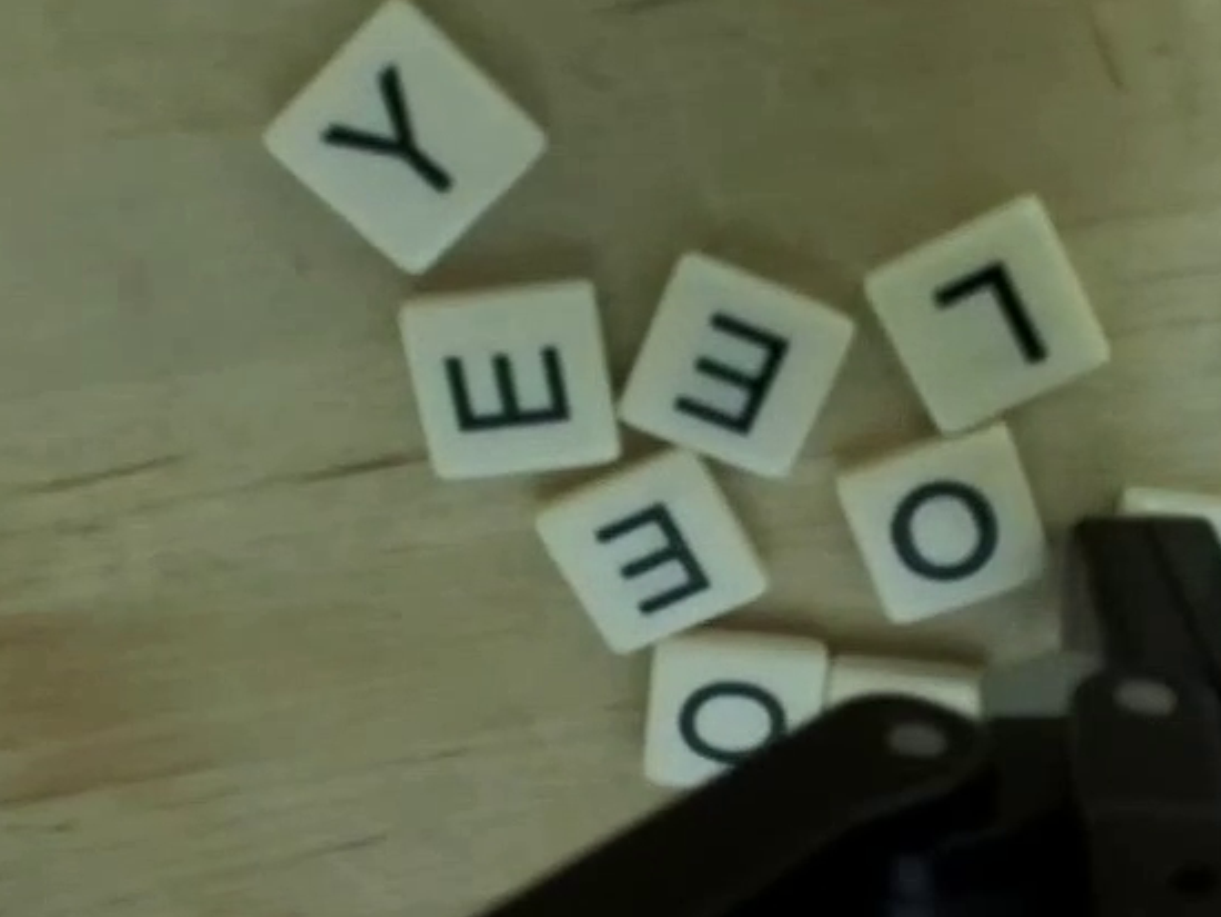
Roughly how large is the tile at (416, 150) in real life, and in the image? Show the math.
Real span ≈ 1.9 cm
Endpoints: (326, 63), (483, 214)
Apparent span = √((483 - 326)² + (214 - 63)²) = 218 px
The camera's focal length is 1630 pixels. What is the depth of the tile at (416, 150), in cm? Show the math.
Distance = focal length × real span / apparent span = 1630 × 1.9 / 218 = 14.2 cm
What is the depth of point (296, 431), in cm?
16.7
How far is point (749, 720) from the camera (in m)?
0.178
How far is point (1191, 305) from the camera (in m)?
0.165
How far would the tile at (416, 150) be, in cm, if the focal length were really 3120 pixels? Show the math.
Distance = focal length × real span / apparent span = 3120 × 1.9 / 218 = 27.2 cm
